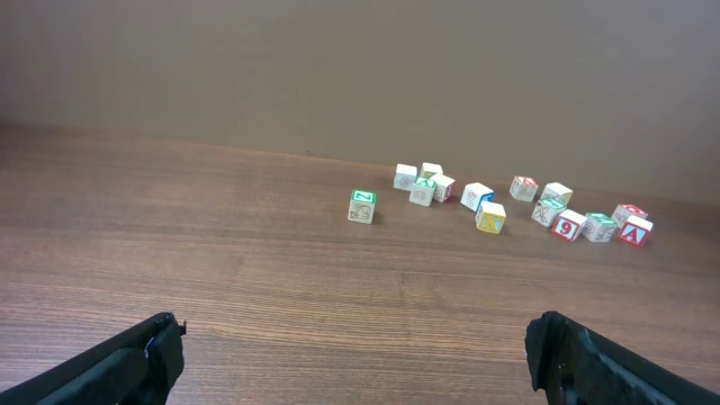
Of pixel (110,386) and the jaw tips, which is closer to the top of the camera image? The jaw tips are closer to the top edge than pixel (110,386).
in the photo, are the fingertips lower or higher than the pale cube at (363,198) The fingertips are lower in the photo.
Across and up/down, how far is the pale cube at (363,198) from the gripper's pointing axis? Move 3 millimetres to the right and 123 millimetres down.
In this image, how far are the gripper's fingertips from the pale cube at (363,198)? Close to 363 millimetres.
